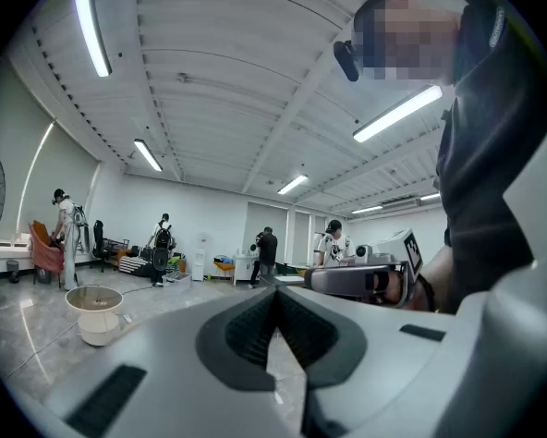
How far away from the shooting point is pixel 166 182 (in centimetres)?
344.1

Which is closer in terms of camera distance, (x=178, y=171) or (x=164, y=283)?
(x=164, y=283)

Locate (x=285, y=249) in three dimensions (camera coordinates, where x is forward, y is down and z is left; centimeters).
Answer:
(470.2, 106.2, -39.5)

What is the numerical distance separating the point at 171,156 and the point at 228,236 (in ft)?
8.339

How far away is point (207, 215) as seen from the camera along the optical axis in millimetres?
3819

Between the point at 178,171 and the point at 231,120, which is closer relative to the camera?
the point at 231,120

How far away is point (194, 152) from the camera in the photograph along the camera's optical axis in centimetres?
255.8

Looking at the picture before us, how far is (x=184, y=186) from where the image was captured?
364.5 cm

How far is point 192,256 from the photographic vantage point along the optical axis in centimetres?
348.0

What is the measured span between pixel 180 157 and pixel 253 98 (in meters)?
2.278

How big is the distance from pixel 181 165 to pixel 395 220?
21.489ft

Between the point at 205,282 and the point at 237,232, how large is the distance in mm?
1650

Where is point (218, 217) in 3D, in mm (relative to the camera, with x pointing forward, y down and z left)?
(3940, -42, 1610)

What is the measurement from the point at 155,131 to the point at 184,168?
64.37 inches

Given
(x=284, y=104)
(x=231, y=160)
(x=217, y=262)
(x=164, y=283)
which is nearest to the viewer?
(x=284, y=104)

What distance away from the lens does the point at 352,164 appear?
2489 millimetres

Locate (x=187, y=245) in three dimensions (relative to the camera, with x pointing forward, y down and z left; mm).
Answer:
(3469, 725, 2379)

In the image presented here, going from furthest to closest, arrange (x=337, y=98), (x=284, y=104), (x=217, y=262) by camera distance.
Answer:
1. (x=217, y=262)
2. (x=284, y=104)
3. (x=337, y=98)

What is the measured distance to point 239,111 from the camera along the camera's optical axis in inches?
62.72

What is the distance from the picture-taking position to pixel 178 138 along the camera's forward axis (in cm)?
207.3

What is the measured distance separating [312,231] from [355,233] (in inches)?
70.00

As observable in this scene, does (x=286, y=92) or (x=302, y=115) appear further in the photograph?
(x=302, y=115)

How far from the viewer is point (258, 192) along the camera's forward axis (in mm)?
4322
